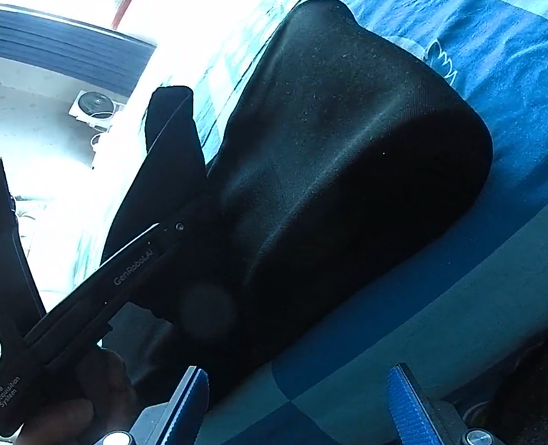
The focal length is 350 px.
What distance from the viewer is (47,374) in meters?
0.109

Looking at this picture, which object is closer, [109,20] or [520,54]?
[520,54]

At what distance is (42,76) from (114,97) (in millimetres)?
768

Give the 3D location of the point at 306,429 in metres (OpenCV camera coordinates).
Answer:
(0.017, 0.117, 0.174)

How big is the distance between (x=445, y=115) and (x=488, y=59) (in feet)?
0.221

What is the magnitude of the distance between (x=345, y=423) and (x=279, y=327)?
64 millimetres

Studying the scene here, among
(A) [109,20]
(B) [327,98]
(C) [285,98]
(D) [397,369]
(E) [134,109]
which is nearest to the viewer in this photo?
(D) [397,369]

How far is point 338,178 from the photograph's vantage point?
0.119m

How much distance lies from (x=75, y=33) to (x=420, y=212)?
10.551 feet

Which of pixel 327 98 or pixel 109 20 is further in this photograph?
pixel 109 20

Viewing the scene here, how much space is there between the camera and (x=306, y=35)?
0.548 ft

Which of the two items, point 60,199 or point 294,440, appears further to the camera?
point 60,199

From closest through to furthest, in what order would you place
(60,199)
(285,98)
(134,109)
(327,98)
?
(327,98)
(285,98)
(134,109)
(60,199)

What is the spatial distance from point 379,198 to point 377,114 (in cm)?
3.0

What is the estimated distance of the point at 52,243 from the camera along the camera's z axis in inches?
56.57

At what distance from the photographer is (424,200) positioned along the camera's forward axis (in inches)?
4.61

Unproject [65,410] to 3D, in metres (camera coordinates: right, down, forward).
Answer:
(-0.096, 0.078, 0.119)

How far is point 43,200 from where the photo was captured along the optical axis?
5.215 feet

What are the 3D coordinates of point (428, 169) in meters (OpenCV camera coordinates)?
(0.051, -0.019, 0.109)

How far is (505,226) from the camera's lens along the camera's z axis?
108mm

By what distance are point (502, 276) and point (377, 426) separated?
10.4 cm

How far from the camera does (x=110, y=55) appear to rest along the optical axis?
8.319 feet

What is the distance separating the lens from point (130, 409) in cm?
15.0
